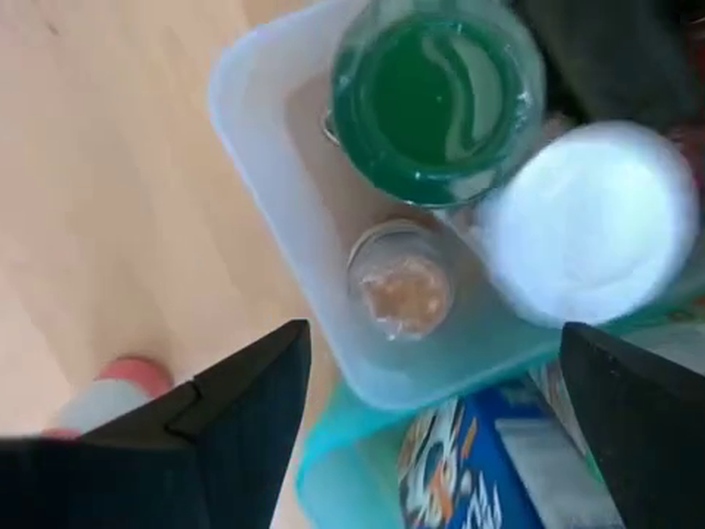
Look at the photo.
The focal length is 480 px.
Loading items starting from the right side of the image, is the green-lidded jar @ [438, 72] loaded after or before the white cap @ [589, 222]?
after
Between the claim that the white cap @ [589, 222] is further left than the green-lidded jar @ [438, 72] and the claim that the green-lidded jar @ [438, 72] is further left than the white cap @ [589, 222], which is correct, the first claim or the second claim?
the second claim
